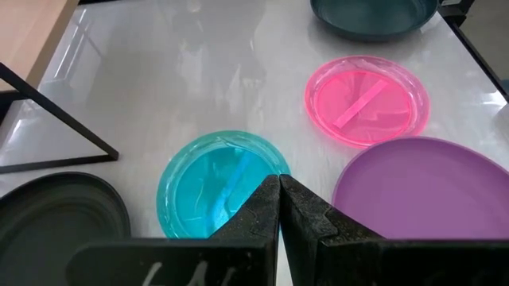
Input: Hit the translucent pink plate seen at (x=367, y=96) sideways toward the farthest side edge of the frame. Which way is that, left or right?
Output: left
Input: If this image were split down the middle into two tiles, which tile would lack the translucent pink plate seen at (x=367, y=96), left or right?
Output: left
